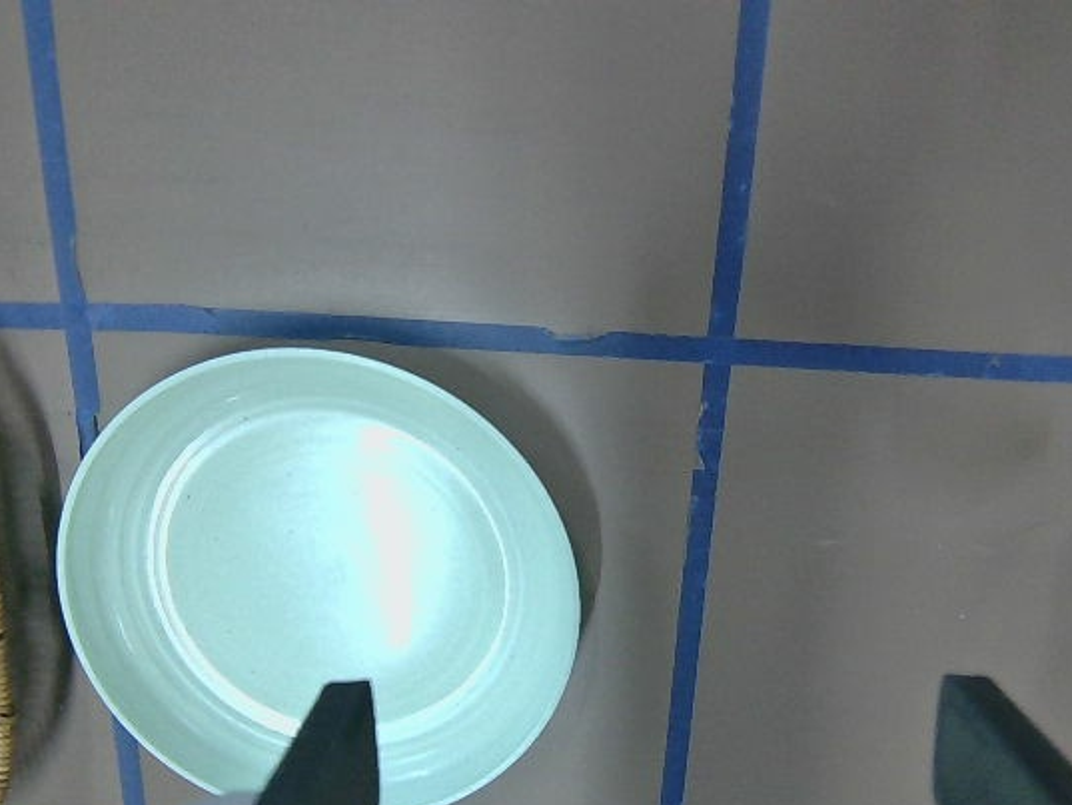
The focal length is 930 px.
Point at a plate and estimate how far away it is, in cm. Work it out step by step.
Pixel: (294, 520)
Edge pixels: (58, 534), (578, 623)
Size in the image = sqrt((578 - 58)^2 + (623 - 534)^2) = 528 px
Physical size: about 19.5 cm
Distance from the camera = focal length * physical size / size in the image = 930 * 19.5 / 528 = 34.3 cm
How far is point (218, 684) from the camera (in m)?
0.384
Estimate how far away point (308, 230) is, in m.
0.331
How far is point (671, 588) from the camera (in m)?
0.371
